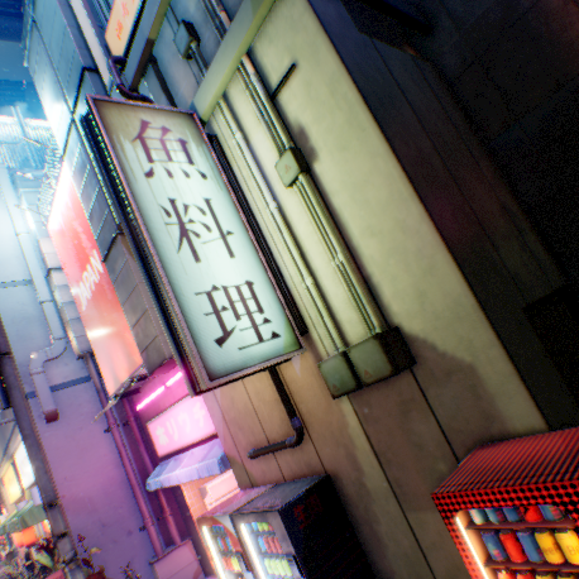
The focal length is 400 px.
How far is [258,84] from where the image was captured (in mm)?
4751

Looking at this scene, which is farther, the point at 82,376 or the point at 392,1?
the point at 82,376

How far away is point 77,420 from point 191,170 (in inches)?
311

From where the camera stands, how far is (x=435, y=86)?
5.60 meters

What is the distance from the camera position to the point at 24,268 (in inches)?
420

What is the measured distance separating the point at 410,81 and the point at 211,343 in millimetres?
3863

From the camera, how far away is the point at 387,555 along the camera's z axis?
454cm

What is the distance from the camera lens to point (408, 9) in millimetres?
5640

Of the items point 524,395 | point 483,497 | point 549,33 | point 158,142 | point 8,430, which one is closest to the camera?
point 483,497

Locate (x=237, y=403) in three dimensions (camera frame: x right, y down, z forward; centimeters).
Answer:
(-84, 183, 625)

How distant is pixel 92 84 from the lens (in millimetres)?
7013

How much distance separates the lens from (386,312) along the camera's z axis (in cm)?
411

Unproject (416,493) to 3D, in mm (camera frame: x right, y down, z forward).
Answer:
(1330, 2160, 4150)

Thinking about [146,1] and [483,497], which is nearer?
[483,497]

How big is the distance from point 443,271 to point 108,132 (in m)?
3.69

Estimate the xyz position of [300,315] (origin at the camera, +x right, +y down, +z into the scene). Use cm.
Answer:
(12, 34, 494)

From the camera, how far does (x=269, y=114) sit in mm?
4687

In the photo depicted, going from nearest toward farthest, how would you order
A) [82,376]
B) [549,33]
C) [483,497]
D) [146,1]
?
[483,497] → [549,33] → [146,1] → [82,376]

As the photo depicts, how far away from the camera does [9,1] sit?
19275 mm

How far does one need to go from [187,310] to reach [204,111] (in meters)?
2.86

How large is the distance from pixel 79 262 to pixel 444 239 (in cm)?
883

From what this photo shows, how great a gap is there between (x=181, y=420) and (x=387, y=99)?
23.9 feet

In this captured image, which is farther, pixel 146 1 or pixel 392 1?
pixel 146 1
